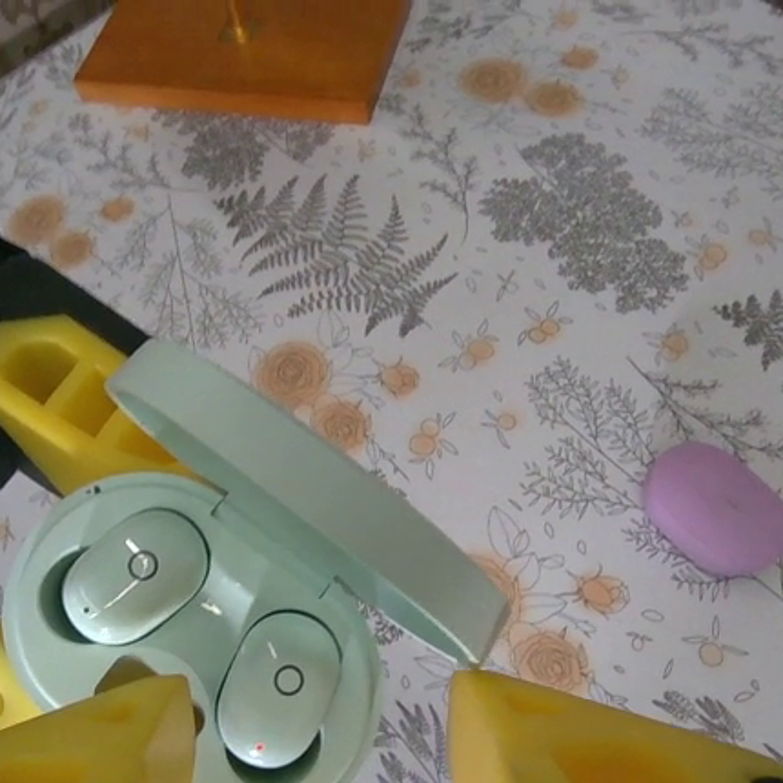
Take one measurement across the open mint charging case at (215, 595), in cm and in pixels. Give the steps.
Physical size ~ 5.5 cm
Endpoints: (81, 490), (376, 722)
Size in pixels = sqrt((376 - 81)**2 + (722 - 490)**2) = 375 px
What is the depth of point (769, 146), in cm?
39.2
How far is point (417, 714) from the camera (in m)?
0.300
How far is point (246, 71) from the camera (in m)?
0.464
